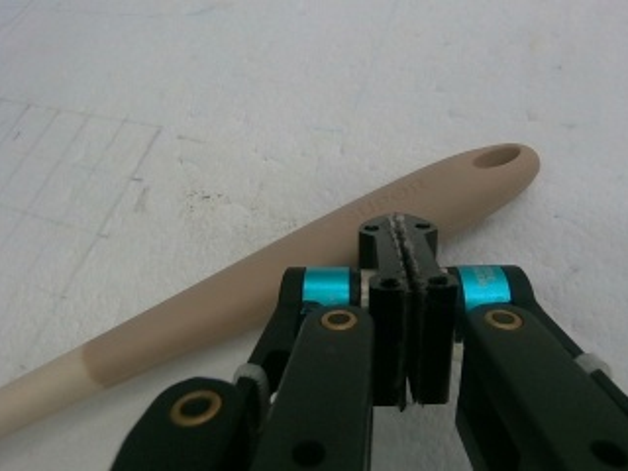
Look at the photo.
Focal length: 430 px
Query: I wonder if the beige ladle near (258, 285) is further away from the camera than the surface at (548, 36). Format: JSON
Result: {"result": false}
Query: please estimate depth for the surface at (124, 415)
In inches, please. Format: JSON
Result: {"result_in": 4.8}
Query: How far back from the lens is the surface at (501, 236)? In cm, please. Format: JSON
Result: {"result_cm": 11.6}
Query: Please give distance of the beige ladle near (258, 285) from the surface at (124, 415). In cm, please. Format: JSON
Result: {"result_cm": 5.9}
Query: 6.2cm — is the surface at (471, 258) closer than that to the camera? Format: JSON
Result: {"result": false}
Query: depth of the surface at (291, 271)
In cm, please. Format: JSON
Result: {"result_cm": 8.3}
